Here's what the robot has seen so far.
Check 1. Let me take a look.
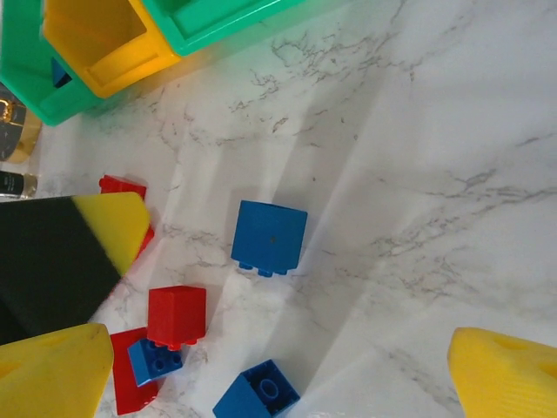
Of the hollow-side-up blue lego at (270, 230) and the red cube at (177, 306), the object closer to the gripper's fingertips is the hollow-side-up blue lego.
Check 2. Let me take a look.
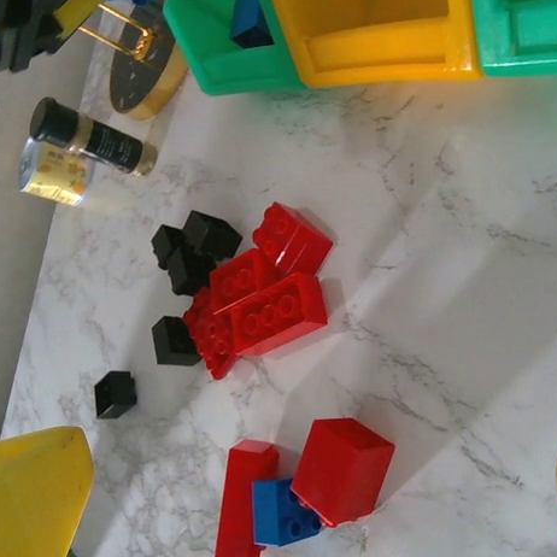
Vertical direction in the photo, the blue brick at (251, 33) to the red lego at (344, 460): down.
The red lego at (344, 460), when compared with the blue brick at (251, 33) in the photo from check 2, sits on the right.
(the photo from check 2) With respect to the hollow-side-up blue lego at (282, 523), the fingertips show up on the right side of the frame.
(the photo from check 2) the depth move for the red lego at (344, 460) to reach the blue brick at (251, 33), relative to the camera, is farther
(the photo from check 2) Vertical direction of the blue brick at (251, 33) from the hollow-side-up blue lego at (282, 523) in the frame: up
